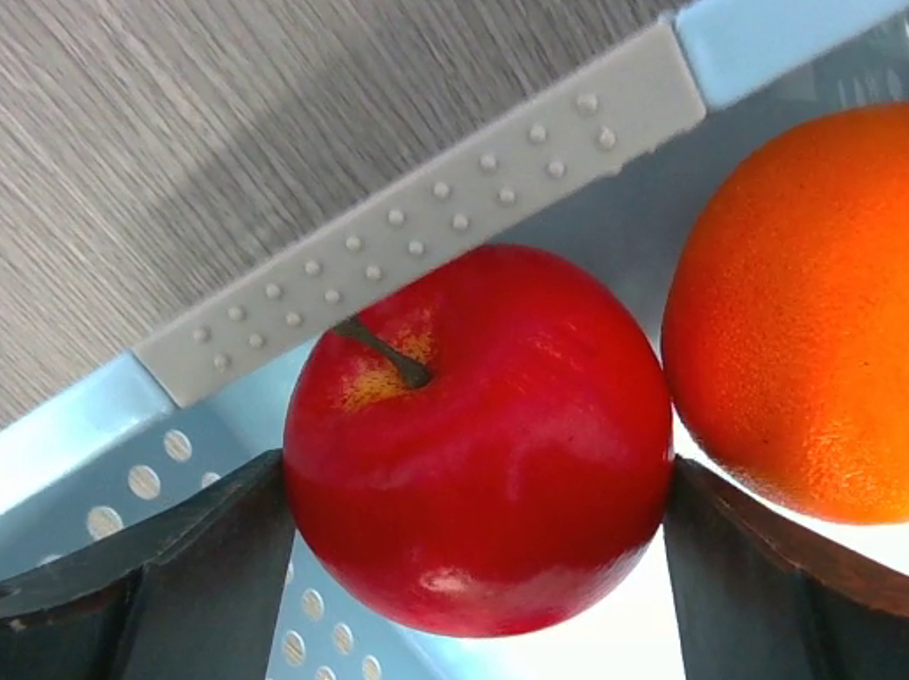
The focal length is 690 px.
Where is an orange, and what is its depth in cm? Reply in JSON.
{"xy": [857, 313], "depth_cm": 11.1}
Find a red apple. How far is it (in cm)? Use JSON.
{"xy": [477, 503], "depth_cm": 11.2}
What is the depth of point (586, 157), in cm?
8.5
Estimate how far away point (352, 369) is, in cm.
12.5
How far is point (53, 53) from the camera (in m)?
0.156
